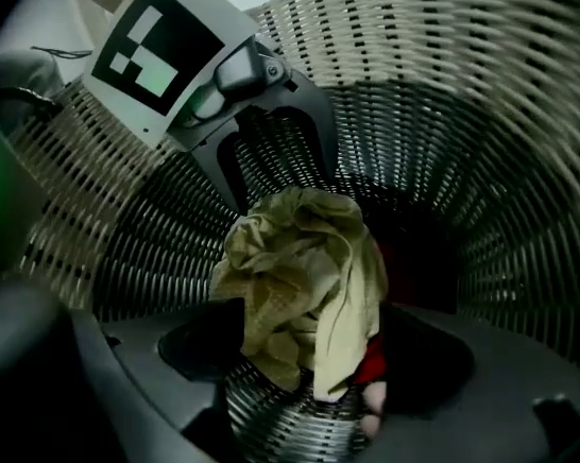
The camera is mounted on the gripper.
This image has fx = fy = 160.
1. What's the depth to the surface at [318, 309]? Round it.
6in.
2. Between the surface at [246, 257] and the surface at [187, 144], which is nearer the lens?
The surface at [187, 144].
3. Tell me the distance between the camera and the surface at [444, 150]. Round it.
4in.
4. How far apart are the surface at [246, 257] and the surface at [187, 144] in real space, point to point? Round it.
5in.
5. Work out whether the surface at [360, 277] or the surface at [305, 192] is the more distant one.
The surface at [305, 192].
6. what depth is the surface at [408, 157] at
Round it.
6in.
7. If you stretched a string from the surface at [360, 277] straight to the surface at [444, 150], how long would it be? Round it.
7in.
